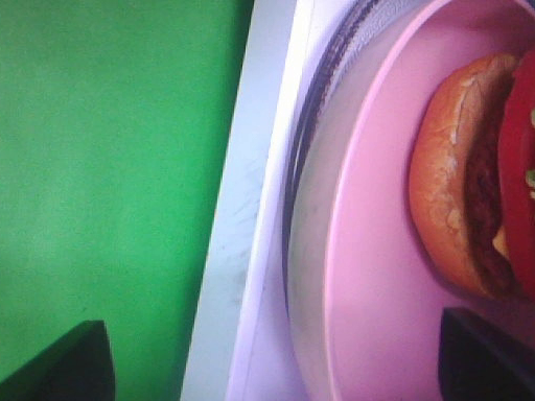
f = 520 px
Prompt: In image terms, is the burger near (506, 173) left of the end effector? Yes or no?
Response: no

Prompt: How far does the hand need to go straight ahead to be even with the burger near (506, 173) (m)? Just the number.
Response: 0.065

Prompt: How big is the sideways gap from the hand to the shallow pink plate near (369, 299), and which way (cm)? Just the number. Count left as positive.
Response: -4.2

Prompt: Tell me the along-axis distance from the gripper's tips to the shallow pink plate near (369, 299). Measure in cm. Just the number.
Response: 8.1

